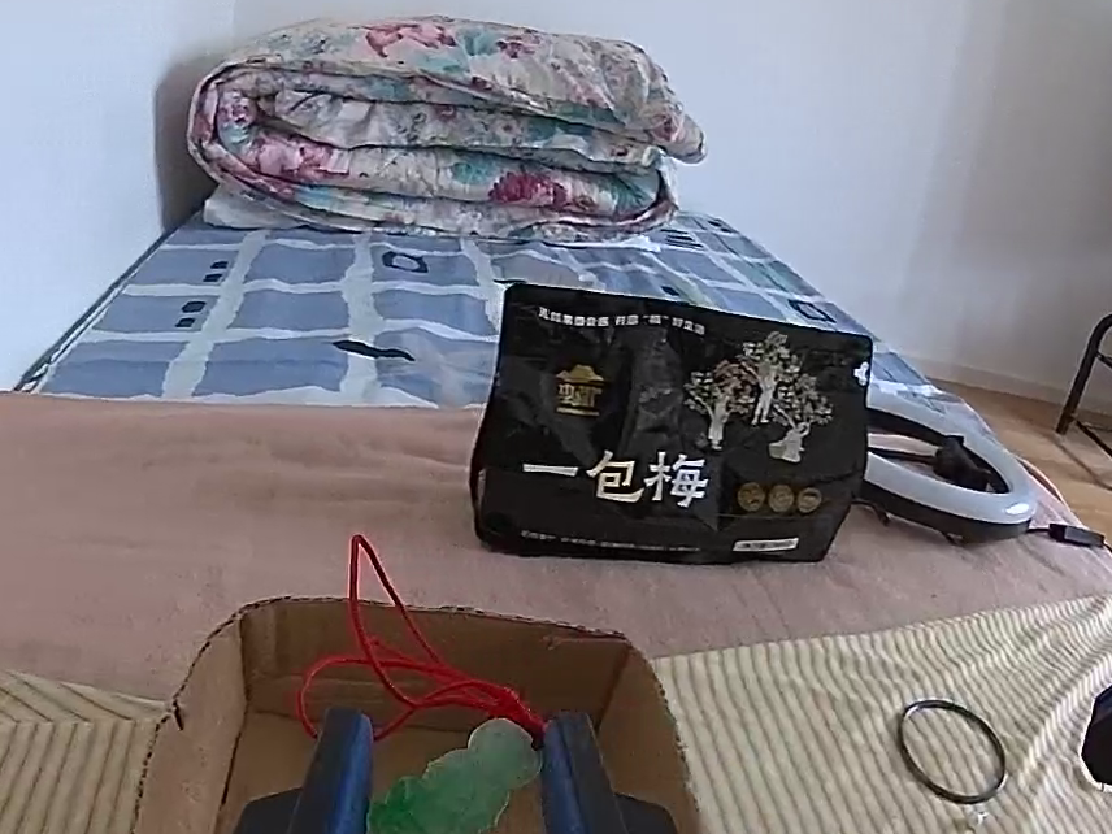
[request] Width of the black printed bag please. [cm]
[reply] Approximately 14.9 centimetres.
[request] Please report the distance between the lens and the black printed bag. [cm]
[reply] Approximately 44.1 centimetres.
[request] Okay, the cardboard box at pixel [234, 746] versus the floral quilt: which one's closer to the camera?
[reply] The cardboard box.
[request] If you stretched a string from the cardboard box at pixel [234, 746] straight to the black printed bag at pixel [659, 429], how long would it be? [cm]
[reply] Approximately 28.4 centimetres.
